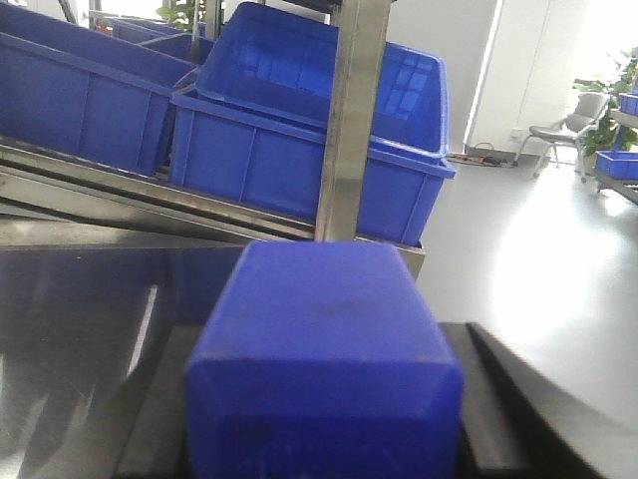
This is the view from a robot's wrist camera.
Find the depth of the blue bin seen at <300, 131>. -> Roughly 79 cm from the viewpoint.
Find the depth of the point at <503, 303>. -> Roughly 222 cm from the viewpoint.
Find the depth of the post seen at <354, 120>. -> Roughly 72 cm from the viewpoint.
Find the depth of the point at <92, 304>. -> Roughly 57 cm from the viewpoint.
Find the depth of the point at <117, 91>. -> Roughly 84 cm from the viewpoint.
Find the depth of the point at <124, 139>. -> Roughly 87 cm from the viewpoint.
